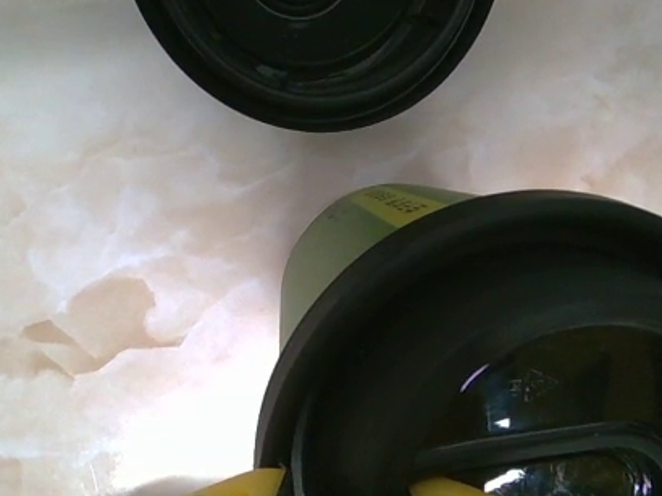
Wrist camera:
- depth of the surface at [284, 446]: 9.6 cm
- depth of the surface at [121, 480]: 20.8 cm
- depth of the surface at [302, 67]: 16.9 cm
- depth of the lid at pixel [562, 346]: 8.7 cm
